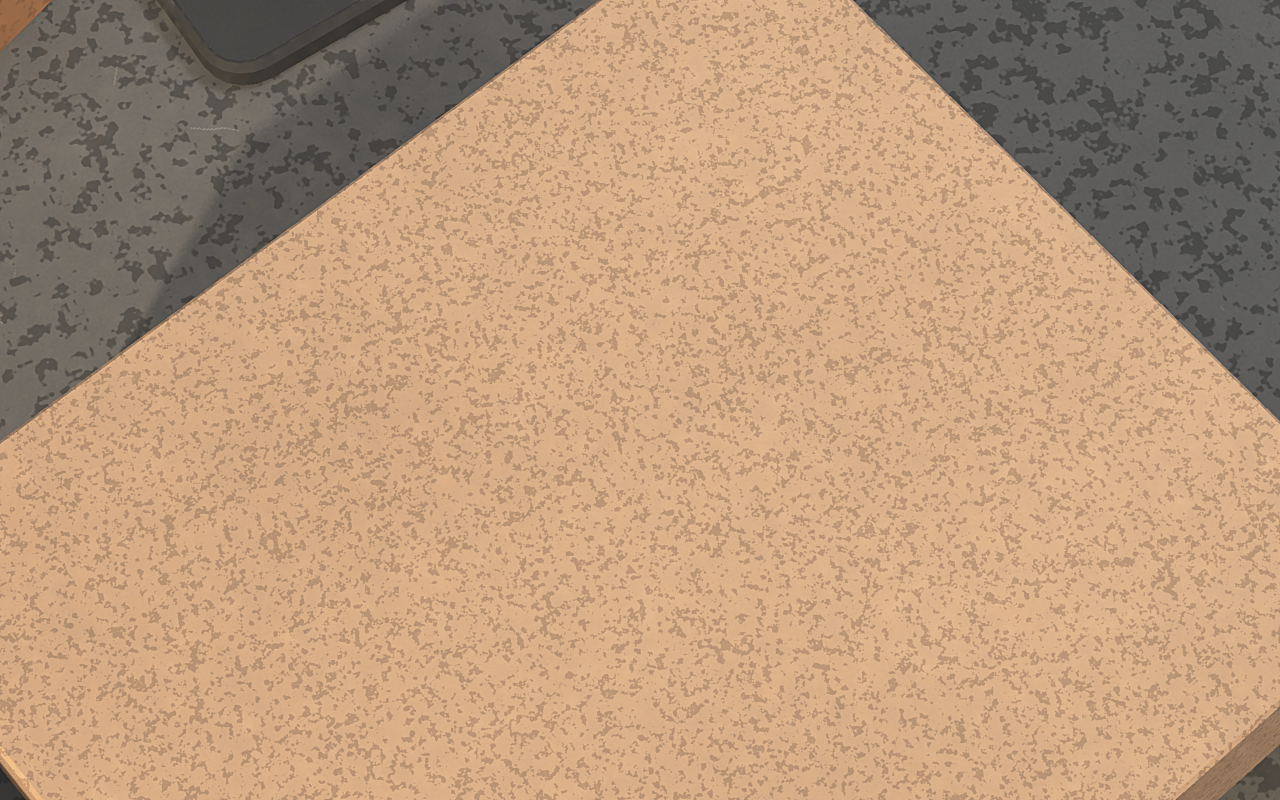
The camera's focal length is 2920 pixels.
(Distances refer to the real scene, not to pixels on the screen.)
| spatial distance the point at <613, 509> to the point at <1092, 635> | 8cm. |
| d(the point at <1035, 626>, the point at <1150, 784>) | 3cm. |
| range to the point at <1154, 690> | 48cm. |
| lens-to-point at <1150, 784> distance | 48cm. |
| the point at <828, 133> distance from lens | 52cm. |
